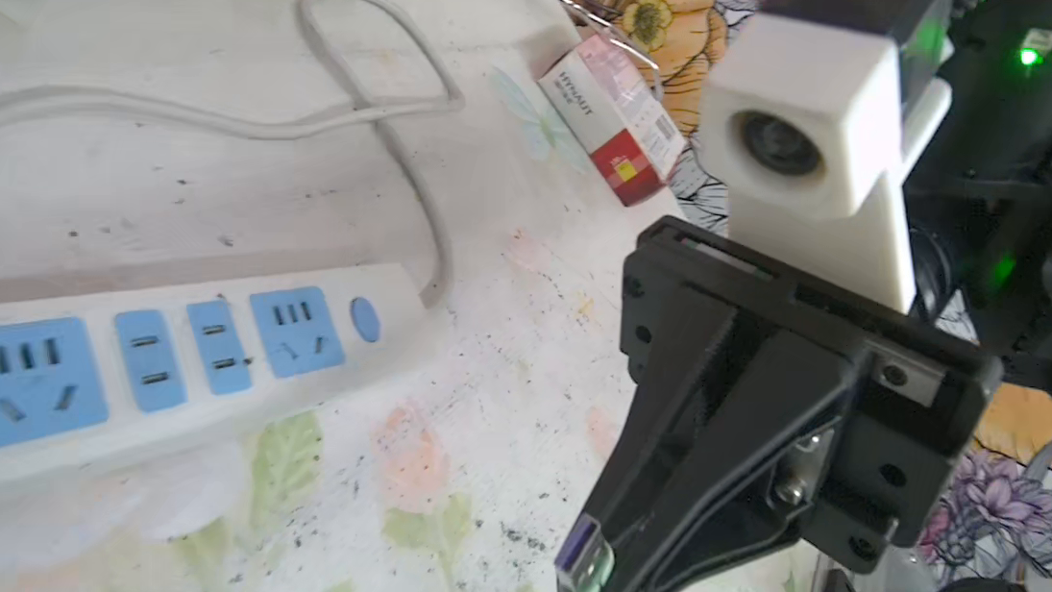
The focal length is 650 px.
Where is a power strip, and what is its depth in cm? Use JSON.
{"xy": [31, 395], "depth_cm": 19.4}
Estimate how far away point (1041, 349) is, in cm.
21.8
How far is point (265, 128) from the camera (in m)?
0.325
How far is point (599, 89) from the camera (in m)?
0.554
